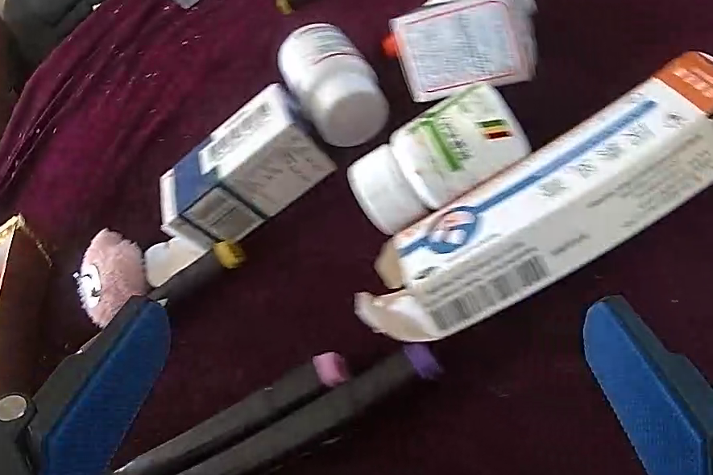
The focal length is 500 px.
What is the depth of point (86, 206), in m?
0.336
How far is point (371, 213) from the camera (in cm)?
17.8
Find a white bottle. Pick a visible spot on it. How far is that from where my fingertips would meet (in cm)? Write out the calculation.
Where the fingertips would meet: pixel (377, 300), depth ≈ 12.9 cm
White bottle: pixel (454, 146), depth ≈ 16.4 cm
Forward = object depth - fingertip depth = 16.4 - 12.9 = 3.5 cm
Right of the fingertips ≈ 2.6 cm
Down from the fingertips ≈ -4.2 cm
Distance = sqrt(forward^2 + right^2 + down^2) = sqrt(3.5^2 + 2.6^2 + (-4.2)^2) = 6.1 cm
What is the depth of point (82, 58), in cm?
53.8
